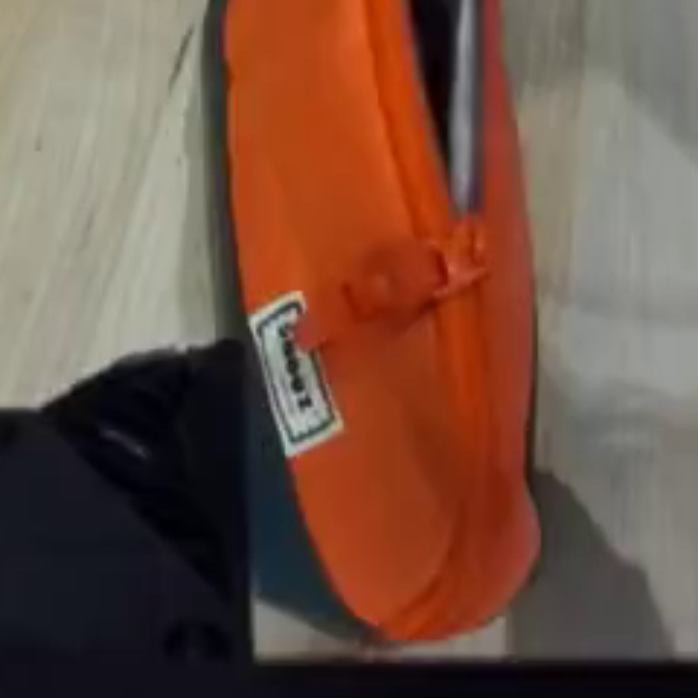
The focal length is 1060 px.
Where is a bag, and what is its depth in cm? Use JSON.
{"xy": [367, 190], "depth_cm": 23.5}
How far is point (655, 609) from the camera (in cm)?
29.0
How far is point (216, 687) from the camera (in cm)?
9.9
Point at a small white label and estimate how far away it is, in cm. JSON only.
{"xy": [303, 405], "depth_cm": 25.2}
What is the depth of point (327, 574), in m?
0.25
